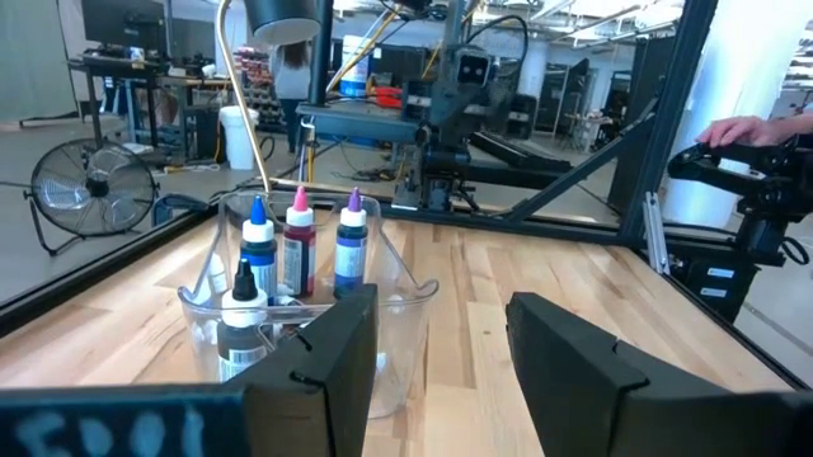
Left or right: which way must the jaws travel to line up with the white cap at <247, 316>?
[A] right
[B] left
-> B
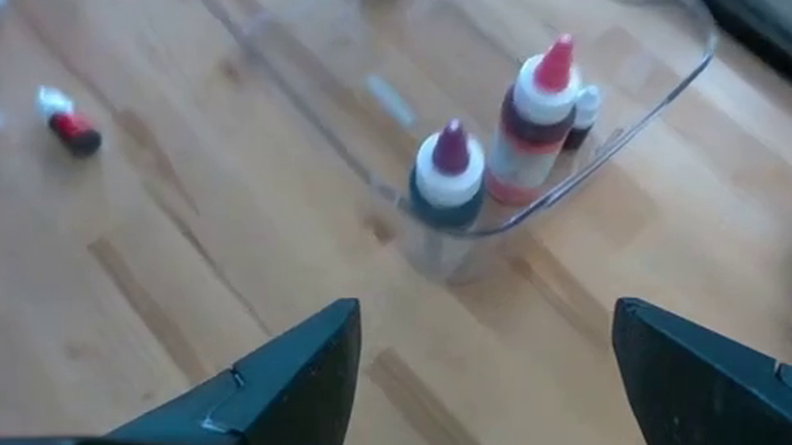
Left or right: which way must the jaws travel to line up with the pink nozzle at <555, 64>?
[A] right
[B] left
-> A
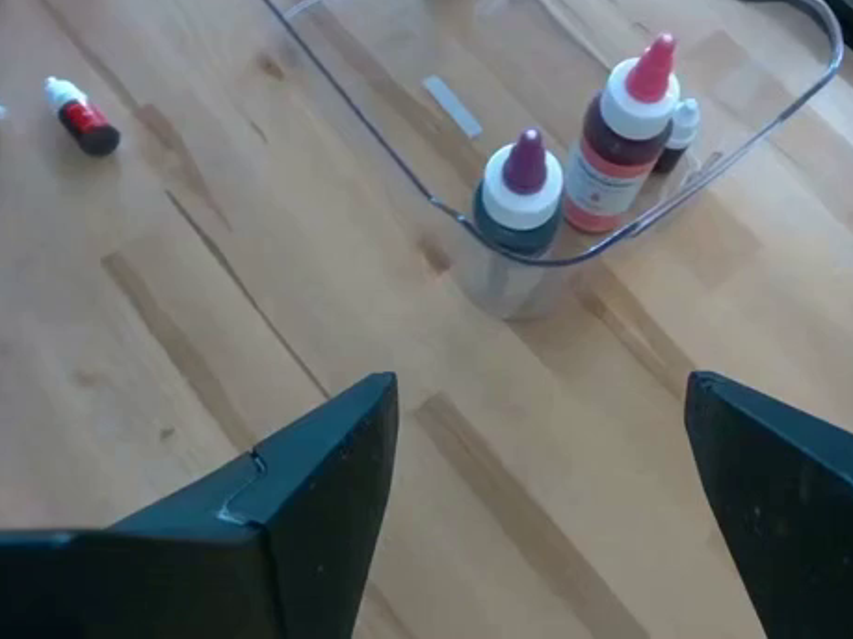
Left or right: which way must the jaws travel to line up with the pink nozzle at <647, 78>?
[A] right
[B] left
-> A
